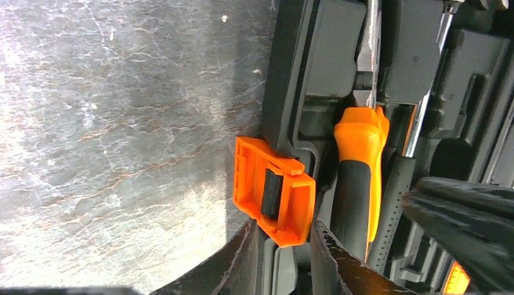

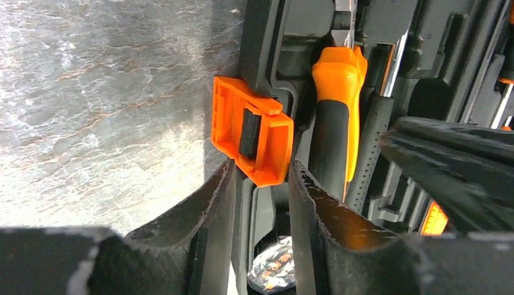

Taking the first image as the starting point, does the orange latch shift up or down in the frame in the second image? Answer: Up
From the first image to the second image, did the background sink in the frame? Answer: No
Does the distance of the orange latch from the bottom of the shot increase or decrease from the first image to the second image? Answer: Increase
